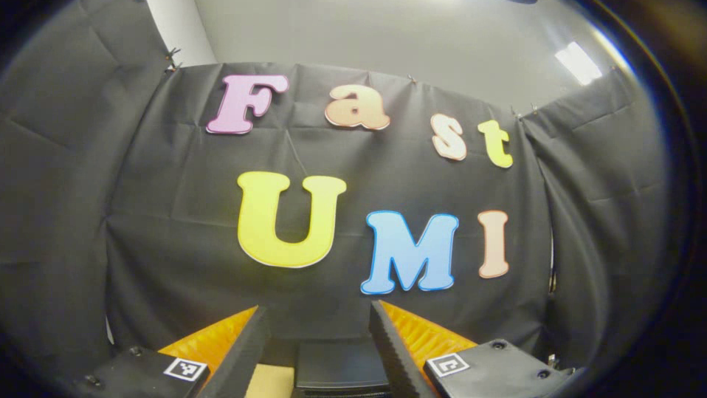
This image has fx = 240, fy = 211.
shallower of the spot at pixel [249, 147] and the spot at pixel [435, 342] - The spot at pixel [435, 342].
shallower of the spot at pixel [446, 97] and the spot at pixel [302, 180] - The spot at pixel [302, 180].
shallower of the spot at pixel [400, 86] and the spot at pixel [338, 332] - The spot at pixel [338, 332].
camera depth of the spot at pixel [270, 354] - 589 mm.
